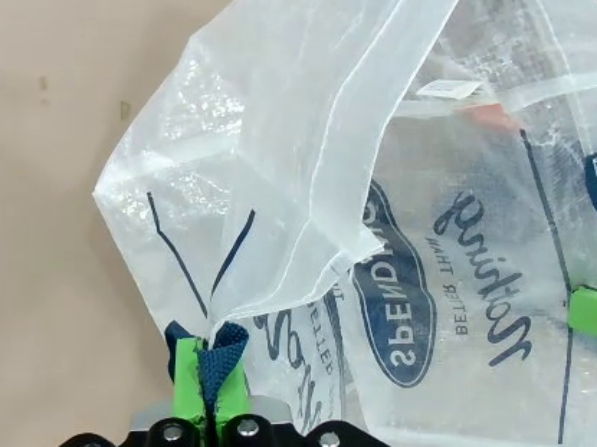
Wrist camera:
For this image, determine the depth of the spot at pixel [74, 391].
Roughly 34.0 centimetres from the viewpoint.
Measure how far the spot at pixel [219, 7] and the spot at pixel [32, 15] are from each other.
About 13.4 centimetres, straight-line.
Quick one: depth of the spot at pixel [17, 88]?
The spot at pixel [17, 88] sits about 30.6 centimetres away.
